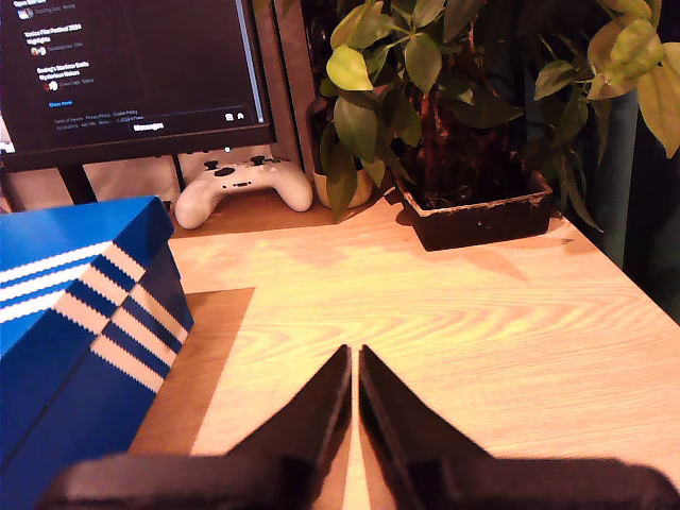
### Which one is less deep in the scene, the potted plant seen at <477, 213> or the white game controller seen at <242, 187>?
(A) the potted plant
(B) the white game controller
(A) the potted plant

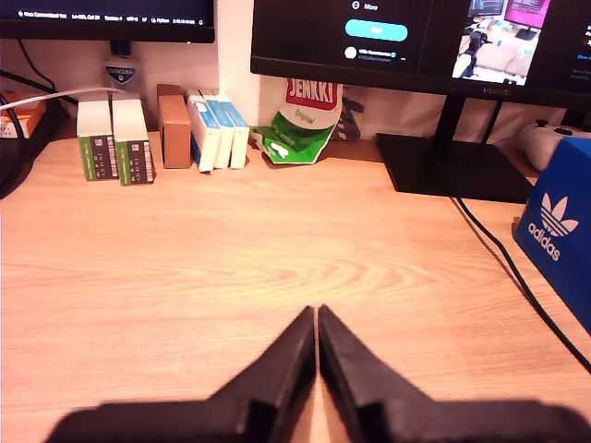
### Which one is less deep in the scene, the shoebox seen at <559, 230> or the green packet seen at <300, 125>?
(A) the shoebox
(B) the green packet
(A) the shoebox

